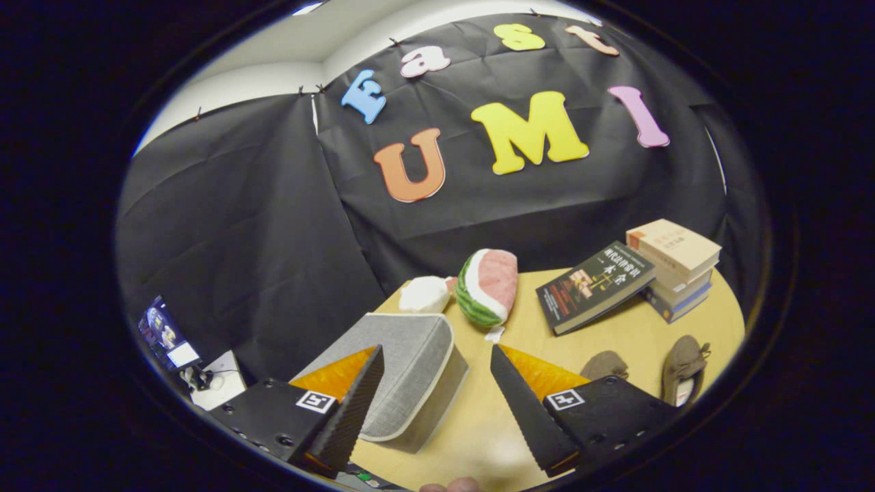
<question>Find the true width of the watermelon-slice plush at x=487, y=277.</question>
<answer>It measures about 5.7in.</answer>
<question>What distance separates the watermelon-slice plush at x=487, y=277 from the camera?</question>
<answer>It's roughly 20.5in from the lens.</answer>
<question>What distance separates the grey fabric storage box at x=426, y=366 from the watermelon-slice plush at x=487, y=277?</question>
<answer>approx 11.7in</answer>
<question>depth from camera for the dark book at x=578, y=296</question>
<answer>About 16.4in.</answer>
